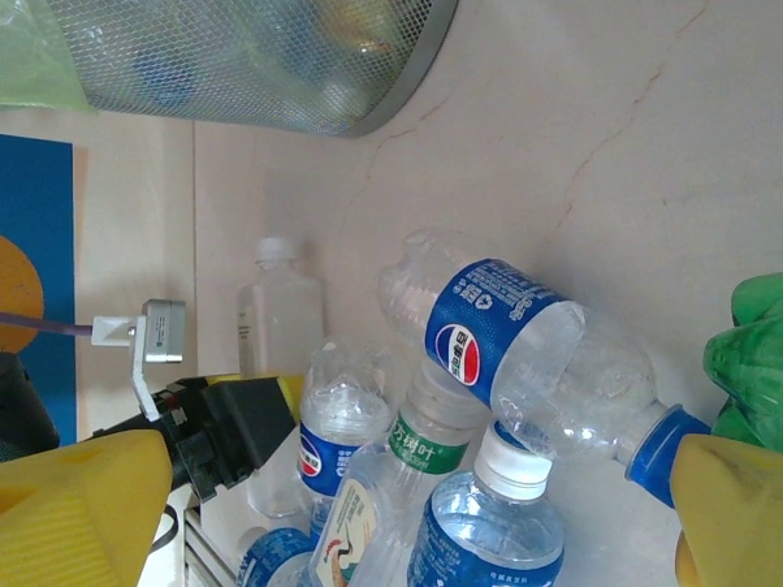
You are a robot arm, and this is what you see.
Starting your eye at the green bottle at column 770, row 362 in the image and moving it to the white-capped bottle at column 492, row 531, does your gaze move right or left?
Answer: left
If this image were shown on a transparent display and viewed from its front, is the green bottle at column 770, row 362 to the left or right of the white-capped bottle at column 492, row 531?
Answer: right
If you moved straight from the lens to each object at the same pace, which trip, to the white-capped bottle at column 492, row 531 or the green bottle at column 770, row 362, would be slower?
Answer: the white-capped bottle
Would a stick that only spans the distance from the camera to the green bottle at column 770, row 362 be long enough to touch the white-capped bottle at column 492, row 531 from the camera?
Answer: no
